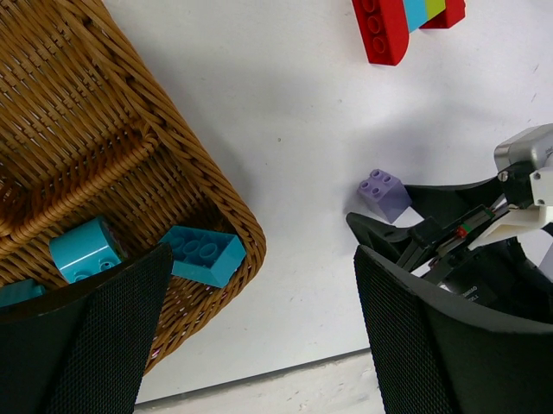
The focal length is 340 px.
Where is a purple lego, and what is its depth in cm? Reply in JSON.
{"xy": [383, 191], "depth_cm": 32.3}
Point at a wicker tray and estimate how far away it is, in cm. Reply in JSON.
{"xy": [97, 142], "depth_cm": 21.5}
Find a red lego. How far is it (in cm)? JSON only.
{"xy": [381, 17], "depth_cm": 24.4}
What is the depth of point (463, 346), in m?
0.06
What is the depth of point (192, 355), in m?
0.34
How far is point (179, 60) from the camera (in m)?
0.22
